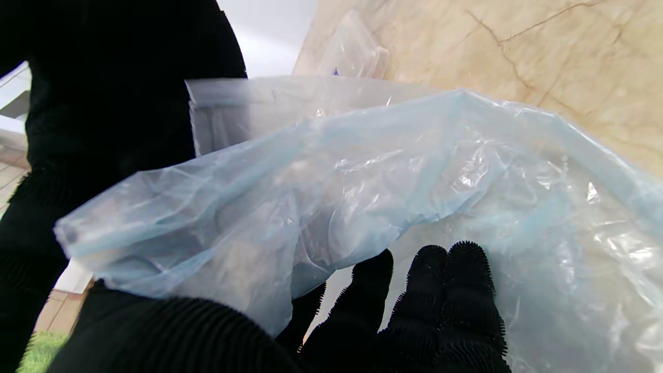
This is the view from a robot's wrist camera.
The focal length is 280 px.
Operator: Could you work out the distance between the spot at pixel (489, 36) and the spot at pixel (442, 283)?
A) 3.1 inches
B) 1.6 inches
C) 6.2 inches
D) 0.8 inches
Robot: C
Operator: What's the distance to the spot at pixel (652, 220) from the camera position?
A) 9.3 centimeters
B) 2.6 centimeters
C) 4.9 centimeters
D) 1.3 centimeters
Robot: A
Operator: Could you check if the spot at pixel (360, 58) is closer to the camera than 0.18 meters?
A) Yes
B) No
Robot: B
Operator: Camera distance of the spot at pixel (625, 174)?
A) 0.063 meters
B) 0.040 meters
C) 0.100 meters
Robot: C
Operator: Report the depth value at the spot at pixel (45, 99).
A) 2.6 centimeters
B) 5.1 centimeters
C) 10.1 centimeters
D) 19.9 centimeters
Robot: C
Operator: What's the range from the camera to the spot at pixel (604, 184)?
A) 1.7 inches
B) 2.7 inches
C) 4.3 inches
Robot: C
